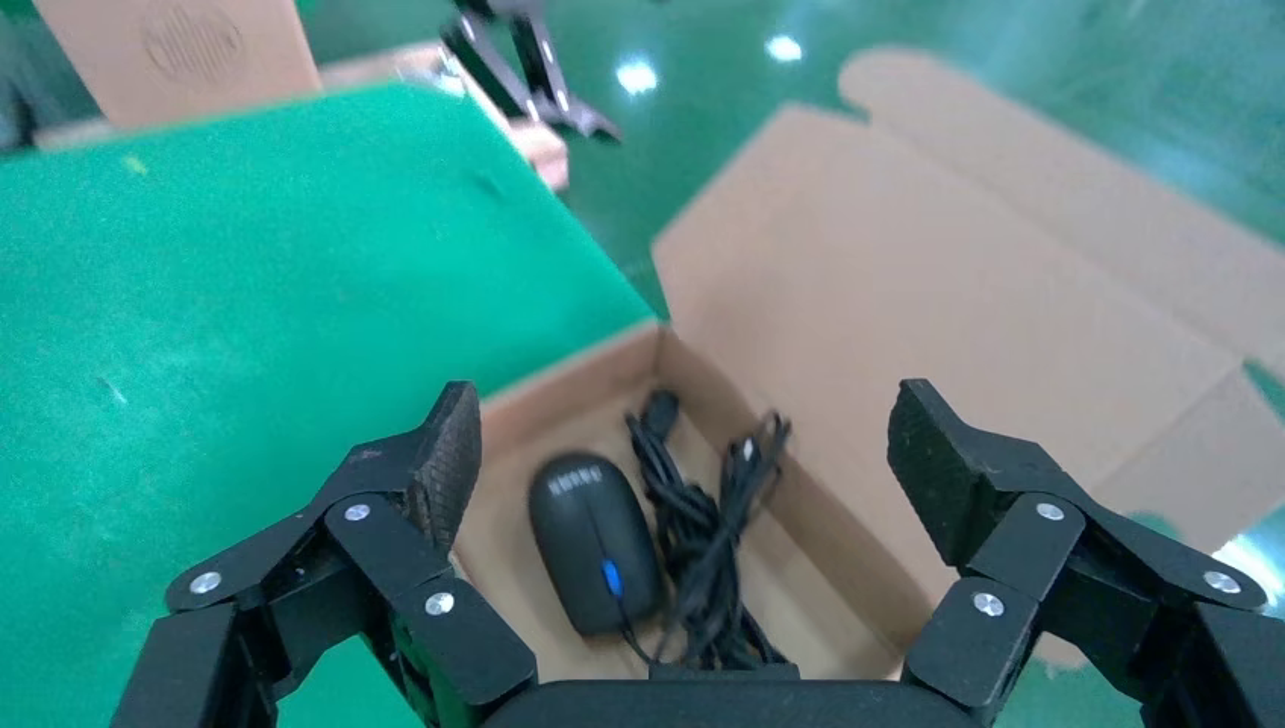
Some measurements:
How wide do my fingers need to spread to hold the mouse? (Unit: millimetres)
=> 57 millimeters.
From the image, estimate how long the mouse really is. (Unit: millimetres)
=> 98 millimeters.
